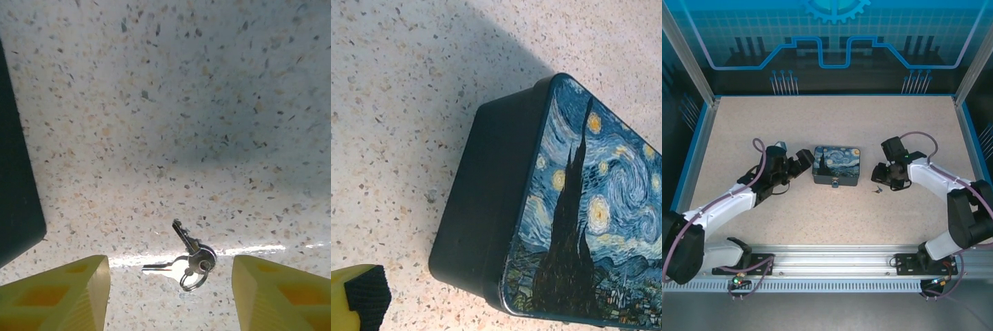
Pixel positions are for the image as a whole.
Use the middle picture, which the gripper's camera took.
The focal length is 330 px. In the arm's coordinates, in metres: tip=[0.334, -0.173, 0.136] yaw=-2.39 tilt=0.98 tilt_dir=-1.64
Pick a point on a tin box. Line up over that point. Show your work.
Tin box: pixel (602, 205)
Where the gripper would land: (379, 245)
Offset right in the picture ≈ 0.100 m
Offset up in the picture ≈ 0.022 m
Picture right, in the arm's axes = (cos(yaw), sin(yaw)) = (cos(-2.39), sin(-2.39)) = (-0.731, -0.683)
Picture up, in the arm's axes = (-sin(yaw), cos(yaw)) = (0.683, -0.731)
Move = offset right · picture right + offset up · picture up = 0.100 · (-0.731, -0.683) + 0.022 · (0.683, -0.731) = (-0.058, -0.084) m
Goal = tip + move = (0.334, -0.173) + (-0.058, -0.084) = (0.276, -0.257) m
Length of the move = √((-0.058)² + (-0.084)²) = 0.102 m
Lined up before moving (within 0.02 m)? 0.102 ≥ 0.02, so no
